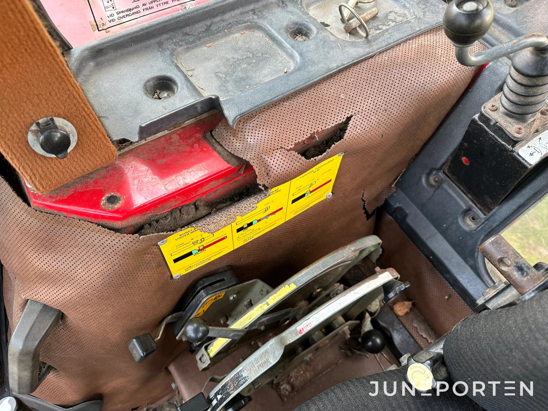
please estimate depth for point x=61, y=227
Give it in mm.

730 mm.

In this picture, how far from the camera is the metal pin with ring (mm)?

835 mm.

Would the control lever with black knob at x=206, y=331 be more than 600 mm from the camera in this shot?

Yes.

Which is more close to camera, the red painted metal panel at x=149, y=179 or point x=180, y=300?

The red painted metal panel at x=149, y=179.

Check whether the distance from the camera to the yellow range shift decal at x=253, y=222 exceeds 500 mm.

Yes.

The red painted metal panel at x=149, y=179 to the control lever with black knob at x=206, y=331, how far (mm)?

222 mm.

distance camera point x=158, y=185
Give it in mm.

759 mm.

